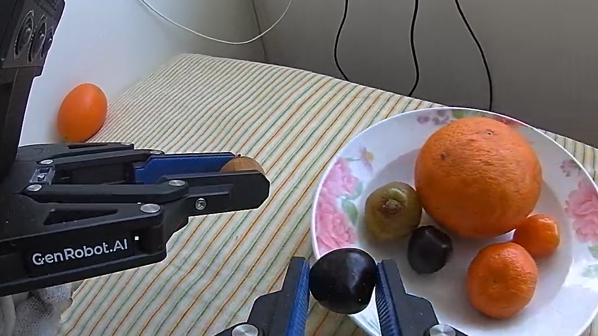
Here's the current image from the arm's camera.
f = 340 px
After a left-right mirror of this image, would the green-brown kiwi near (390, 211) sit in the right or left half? left
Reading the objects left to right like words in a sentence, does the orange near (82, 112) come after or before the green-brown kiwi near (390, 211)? before
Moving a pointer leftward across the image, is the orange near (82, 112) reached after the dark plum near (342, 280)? yes
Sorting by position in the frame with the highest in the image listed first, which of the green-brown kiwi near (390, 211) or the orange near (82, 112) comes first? the orange
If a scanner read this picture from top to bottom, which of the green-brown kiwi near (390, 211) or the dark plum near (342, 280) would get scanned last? the dark plum
